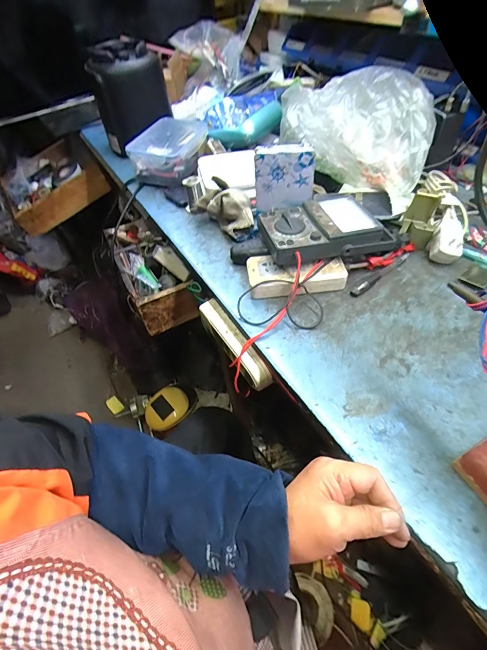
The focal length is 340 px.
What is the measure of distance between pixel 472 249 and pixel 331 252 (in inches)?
9.80

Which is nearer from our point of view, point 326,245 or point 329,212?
point 326,245

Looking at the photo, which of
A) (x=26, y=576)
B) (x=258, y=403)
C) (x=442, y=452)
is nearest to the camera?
(x=26, y=576)

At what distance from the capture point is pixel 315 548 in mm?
286

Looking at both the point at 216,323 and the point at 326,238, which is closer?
the point at 326,238

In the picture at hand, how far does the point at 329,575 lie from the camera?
0.940 m

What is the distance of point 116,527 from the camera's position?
1.041ft

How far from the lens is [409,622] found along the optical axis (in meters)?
0.848

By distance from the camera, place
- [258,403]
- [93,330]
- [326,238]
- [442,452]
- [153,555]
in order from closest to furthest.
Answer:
[153,555] < [442,452] < [326,238] < [258,403] < [93,330]

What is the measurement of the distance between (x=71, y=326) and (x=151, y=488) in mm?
1542

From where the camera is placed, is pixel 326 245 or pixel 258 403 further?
pixel 258 403

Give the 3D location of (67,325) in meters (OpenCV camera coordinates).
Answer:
(-0.865, 0.004, 1.666)

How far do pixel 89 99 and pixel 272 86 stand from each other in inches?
21.48

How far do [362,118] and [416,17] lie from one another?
23.7 cm

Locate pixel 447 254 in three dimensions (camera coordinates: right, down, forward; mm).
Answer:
(320, -110, 532)

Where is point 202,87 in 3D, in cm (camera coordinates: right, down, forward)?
(-12.7, -74.2, 106.1)

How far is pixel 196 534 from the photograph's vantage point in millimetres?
300

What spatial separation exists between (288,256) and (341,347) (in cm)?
15.2

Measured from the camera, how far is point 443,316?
1.583 ft

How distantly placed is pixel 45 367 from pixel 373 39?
5.617 feet

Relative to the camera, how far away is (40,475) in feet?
0.847

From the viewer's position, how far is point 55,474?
27.2 centimetres

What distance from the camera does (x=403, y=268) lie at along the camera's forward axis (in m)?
0.554
